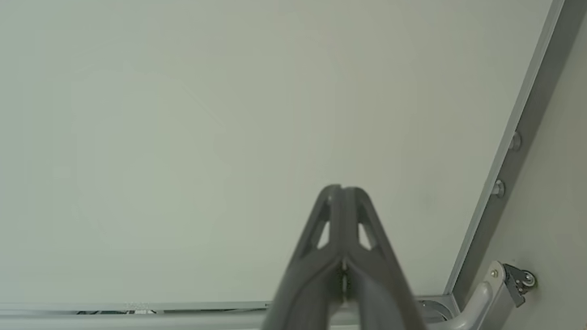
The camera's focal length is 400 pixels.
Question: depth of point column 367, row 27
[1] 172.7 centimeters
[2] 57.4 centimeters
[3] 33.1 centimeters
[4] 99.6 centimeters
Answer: 2

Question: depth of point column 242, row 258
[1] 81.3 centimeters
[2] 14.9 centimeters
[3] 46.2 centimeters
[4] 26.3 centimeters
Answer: 1

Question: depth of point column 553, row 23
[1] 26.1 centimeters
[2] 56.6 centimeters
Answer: 2

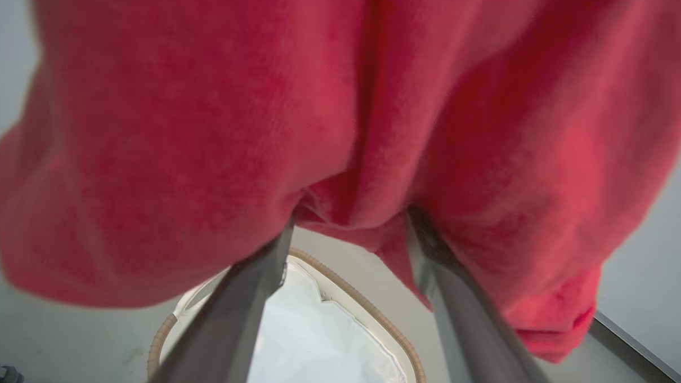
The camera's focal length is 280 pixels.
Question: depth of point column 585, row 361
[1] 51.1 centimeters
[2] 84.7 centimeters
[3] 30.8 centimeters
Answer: 1

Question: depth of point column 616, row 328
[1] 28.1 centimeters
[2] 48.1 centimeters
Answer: 2

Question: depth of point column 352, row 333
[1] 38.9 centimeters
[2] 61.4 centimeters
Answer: 1

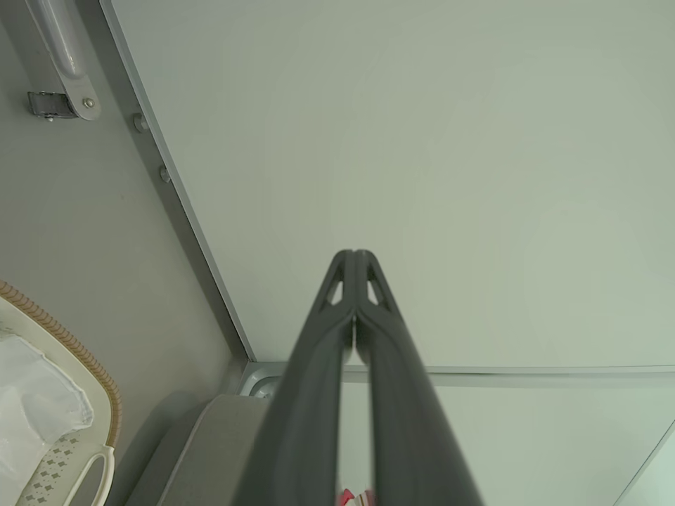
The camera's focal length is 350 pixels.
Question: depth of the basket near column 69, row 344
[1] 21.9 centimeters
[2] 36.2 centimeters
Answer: 2

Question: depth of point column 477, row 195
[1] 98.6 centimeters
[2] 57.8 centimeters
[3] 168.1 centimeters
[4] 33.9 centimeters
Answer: 2

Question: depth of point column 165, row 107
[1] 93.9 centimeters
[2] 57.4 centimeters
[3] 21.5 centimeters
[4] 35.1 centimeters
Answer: 2

